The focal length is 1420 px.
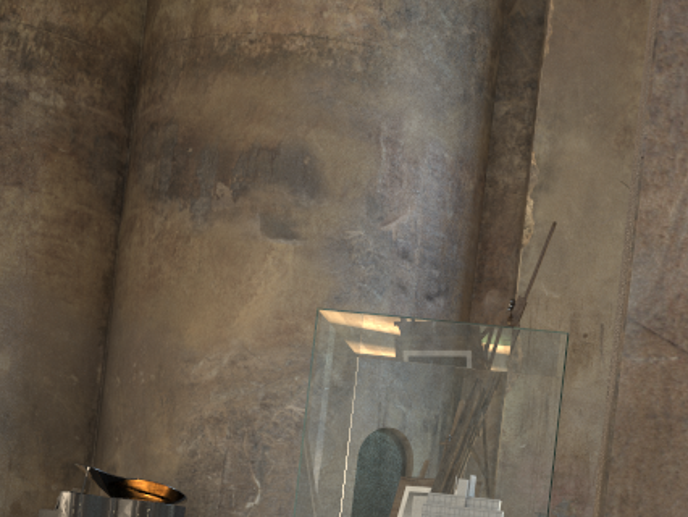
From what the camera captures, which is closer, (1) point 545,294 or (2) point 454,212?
(1) point 545,294

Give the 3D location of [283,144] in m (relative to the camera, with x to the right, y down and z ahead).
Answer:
(-0.75, -1.40, 18.65)

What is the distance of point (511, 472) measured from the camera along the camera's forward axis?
187 feet

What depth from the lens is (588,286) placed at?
11233 millimetres

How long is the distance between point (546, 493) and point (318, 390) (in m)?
15.8

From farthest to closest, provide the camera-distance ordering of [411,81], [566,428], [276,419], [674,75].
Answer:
[411,81]
[276,419]
[566,428]
[674,75]

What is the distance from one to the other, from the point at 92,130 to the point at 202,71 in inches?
79.0

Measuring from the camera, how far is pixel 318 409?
45.7 metres

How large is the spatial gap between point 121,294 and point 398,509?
40122 mm

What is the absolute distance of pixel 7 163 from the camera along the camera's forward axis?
19519 millimetres

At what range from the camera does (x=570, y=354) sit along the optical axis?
1113 centimetres

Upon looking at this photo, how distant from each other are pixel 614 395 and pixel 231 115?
49.4 feet

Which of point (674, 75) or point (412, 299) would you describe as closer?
point (674, 75)

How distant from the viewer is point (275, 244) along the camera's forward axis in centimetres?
1840

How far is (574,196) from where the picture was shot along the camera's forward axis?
37.4 feet

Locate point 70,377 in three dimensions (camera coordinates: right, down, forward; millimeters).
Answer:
(-3747, 1629, 19706)

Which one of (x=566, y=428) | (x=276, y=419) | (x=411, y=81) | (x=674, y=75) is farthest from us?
(x=411, y=81)

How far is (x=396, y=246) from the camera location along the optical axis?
1872 centimetres

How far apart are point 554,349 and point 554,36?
37983 millimetres

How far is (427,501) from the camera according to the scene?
31.4 metres

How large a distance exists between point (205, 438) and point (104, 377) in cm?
279

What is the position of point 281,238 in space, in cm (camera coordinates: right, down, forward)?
(-78, -23, 1840)

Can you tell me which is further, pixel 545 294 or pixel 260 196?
pixel 260 196
